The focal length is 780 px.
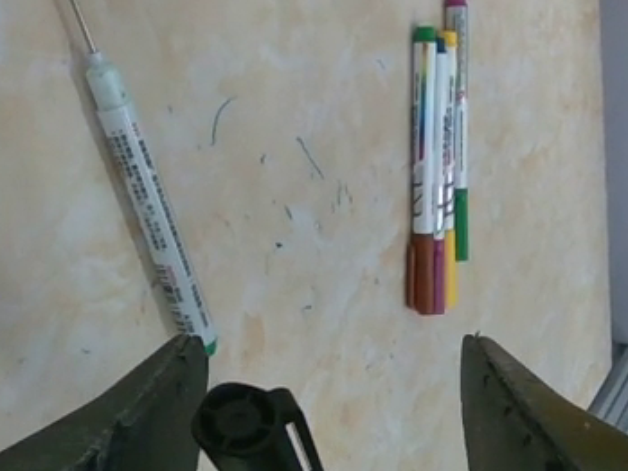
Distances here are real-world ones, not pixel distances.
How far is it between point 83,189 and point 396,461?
0.789ft

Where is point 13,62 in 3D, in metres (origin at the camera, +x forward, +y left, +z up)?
(0.211, 0.081, 0.047)

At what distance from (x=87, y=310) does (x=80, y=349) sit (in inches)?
0.48

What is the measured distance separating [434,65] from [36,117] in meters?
0.211

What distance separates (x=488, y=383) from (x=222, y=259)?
18.0 cm

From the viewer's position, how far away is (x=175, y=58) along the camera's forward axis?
25.7 centimetres

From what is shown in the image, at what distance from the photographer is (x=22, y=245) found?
21.9 centimetres

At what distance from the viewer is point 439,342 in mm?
427

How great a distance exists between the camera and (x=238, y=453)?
0.110m

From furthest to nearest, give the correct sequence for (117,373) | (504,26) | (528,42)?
(528,42)
(504,26)
(117,373)

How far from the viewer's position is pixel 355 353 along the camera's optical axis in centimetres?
36.0

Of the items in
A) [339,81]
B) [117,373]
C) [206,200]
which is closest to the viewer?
[117,373]

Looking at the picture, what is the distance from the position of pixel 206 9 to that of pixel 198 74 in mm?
22

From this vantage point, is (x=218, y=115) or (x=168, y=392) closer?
(x=168, y=392)

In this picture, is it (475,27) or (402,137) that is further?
(475,27)

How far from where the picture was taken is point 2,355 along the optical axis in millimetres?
216

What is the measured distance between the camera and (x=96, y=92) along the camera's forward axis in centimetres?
22.6

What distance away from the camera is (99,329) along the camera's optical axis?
24.3 cm

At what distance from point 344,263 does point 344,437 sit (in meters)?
0.083

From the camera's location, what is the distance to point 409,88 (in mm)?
376

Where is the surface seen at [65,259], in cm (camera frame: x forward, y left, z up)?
(23.0, 7.3, -0.7)

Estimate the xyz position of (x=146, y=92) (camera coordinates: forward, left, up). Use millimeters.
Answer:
(249, 53, 45)

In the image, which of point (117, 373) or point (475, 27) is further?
point (475, 27)
